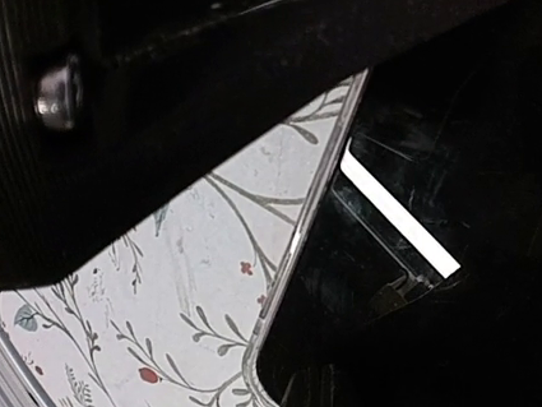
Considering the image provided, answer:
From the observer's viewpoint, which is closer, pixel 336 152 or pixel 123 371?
pixel 336 152

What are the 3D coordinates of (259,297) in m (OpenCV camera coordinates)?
(-0.003, 0.026, 0.119)

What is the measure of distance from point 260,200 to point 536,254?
2.69 inches

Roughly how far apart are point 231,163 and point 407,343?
63 mm

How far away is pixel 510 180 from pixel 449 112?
1.6cm

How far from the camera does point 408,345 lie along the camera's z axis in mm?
85

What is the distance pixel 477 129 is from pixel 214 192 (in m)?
0.073

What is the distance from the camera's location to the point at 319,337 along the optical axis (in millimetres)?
98

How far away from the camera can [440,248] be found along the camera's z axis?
0.077m

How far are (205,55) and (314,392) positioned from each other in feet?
0.229

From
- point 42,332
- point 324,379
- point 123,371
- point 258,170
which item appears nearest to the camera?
point 324,379

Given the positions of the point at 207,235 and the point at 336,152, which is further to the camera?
the point at 207,235

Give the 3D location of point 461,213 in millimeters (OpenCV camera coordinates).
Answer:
(34, 2, 74)

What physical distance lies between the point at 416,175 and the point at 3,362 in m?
0.286

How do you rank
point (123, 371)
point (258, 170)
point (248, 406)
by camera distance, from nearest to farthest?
point (258, 170), point (248, 406), point (123, 371)

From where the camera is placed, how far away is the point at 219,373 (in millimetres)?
134

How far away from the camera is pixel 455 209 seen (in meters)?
0.074

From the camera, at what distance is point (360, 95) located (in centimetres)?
8.3

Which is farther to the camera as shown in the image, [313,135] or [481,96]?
[313,135]

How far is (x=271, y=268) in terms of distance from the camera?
11.6 cm

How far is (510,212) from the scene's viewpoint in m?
0.068

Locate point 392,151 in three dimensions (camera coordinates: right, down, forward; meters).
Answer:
(0.023, -0.010, 0.079)

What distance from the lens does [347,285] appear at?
0.297 feet
